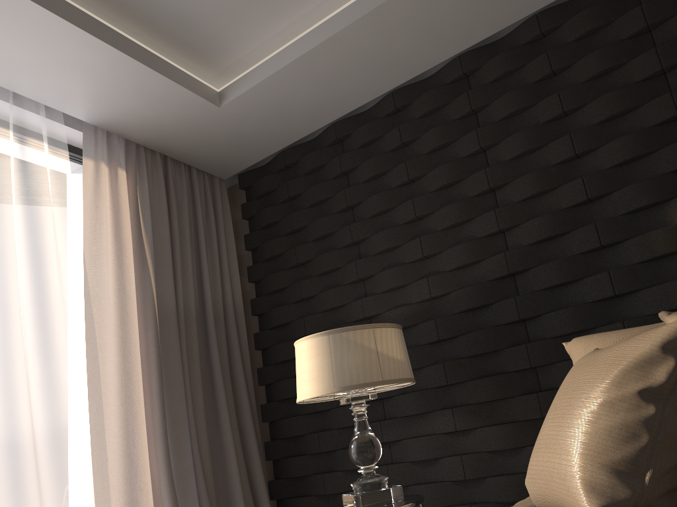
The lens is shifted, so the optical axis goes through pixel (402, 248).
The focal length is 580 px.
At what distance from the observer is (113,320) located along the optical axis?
2666mm

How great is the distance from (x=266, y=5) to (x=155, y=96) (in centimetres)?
69

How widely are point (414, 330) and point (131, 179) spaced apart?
5.36 ft

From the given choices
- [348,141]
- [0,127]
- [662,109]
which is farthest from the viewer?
[348,141]

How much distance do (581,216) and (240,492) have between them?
2061 mm

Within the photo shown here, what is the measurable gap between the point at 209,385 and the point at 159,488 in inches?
24.1

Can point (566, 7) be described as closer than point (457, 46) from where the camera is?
Yes

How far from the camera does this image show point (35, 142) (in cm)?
255

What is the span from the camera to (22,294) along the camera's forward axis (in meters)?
2.38

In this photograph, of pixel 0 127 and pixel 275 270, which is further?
pixel 275 270

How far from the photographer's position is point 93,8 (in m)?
2.37

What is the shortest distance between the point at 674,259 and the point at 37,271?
2.55m

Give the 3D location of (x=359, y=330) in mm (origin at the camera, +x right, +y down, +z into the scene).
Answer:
(-158, 302, 2121)

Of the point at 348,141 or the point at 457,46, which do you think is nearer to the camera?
the point at 457,46

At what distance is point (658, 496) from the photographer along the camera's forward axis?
1.06m

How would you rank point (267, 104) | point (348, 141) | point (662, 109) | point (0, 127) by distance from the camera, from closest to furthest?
point (662, 109) < point (0, 127) < point (267, 104) < point (348, 141)

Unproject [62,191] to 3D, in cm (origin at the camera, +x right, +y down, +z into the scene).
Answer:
(-155, -25, 265)

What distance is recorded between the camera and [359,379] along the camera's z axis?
2051mm

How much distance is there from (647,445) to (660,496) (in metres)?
0.09

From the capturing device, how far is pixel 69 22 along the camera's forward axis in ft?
7.15

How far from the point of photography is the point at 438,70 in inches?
113

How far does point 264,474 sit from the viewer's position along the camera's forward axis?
3.09 metres

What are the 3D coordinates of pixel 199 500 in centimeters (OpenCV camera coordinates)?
(-94, 117, 270)
